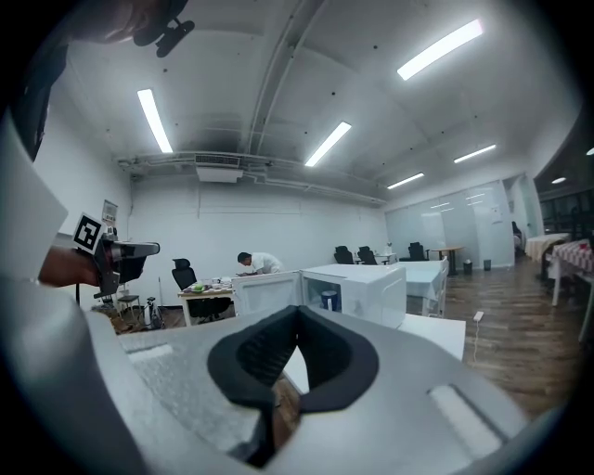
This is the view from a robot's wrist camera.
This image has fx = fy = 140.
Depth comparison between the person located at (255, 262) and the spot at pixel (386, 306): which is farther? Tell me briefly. The farther one is the person located at (255, 262).
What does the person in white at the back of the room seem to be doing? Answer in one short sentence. They are leaning over a table with things on it.
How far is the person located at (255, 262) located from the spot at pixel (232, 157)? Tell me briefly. The distance is about 2.18 m.
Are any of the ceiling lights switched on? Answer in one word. Yes
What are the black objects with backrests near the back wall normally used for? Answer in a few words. Sitting on
